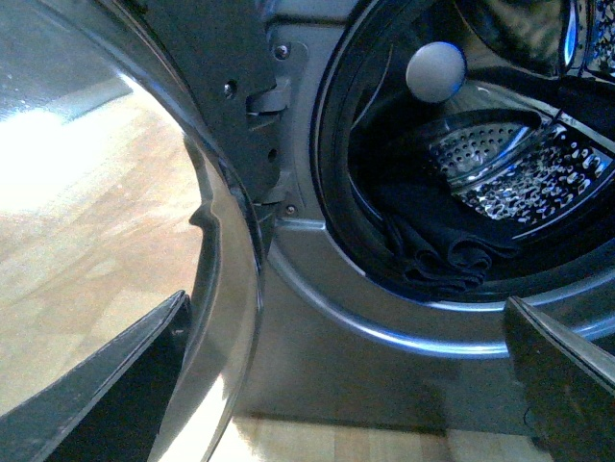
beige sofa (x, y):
Not in view
